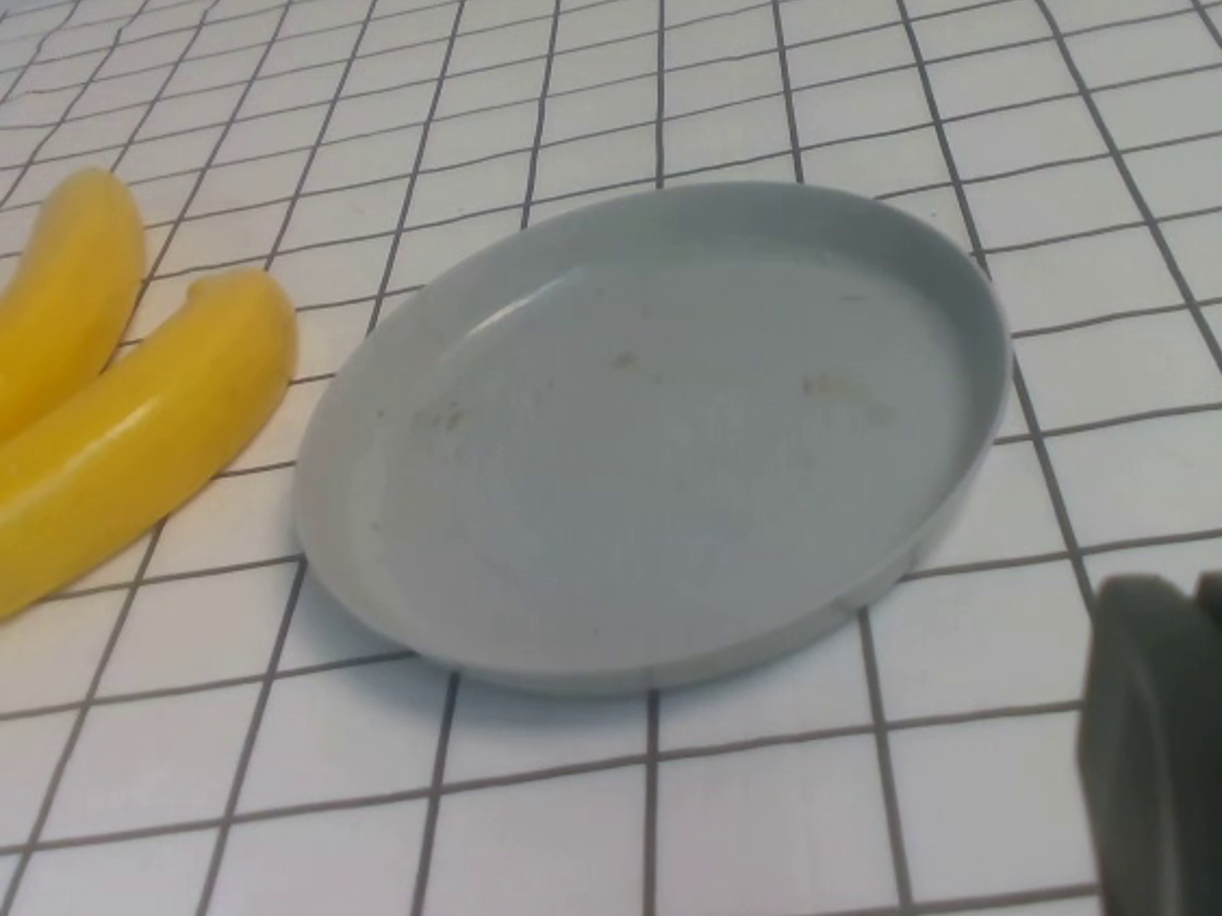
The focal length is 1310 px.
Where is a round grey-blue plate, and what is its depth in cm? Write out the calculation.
Pixel: (654, 430)
Edges: (293, 494), (1008, 388)
Size in pixels = √((1008 - 293)² + (494 - 388)²) = 723 px
True size ≈ 18.5 cm
Distance from the camera = focal length × true size / size in pixels = 1310 × 18.5 / 723 = 33.5 cm
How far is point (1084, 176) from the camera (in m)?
0.41
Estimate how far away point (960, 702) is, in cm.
27.7
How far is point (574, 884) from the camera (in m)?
0.27
